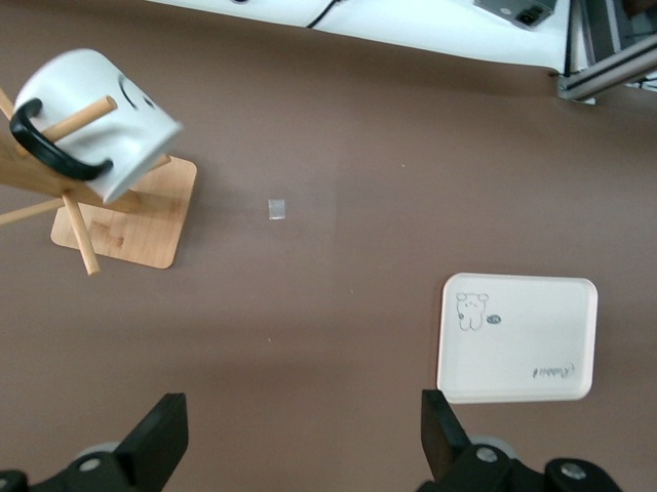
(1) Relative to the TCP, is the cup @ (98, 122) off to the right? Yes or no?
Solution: No
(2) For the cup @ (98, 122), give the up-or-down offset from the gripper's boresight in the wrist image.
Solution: According to the wrist camera, the cup @ (98, 122) sits relative to the claw's center line at 14.2cm up.
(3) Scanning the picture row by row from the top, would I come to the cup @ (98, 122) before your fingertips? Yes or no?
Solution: Yes.
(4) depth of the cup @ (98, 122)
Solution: The camera is separated from the cup @ (98, 122) by 27.8cm.
